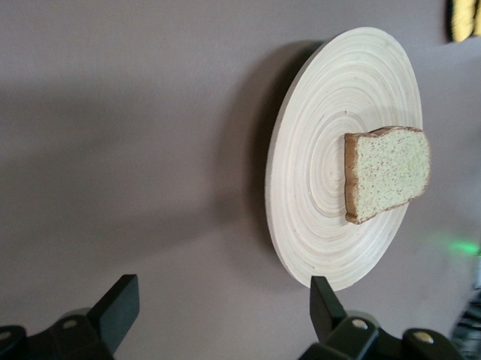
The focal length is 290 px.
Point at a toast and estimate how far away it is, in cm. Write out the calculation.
Position in the image: (387, 182)
Edge pixels: (387, 126), (387, 210)
Size in the image = 210 - 126 = 84 px
Actual size: about 11.4 cm
Depth = focal length * actual size / size in the image = 290 * 11.4 / 84 = 39.4 cm
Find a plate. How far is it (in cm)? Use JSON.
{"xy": [316, 187], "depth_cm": 34.0}
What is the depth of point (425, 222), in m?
0.625
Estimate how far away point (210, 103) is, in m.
0.249
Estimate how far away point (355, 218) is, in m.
0.377
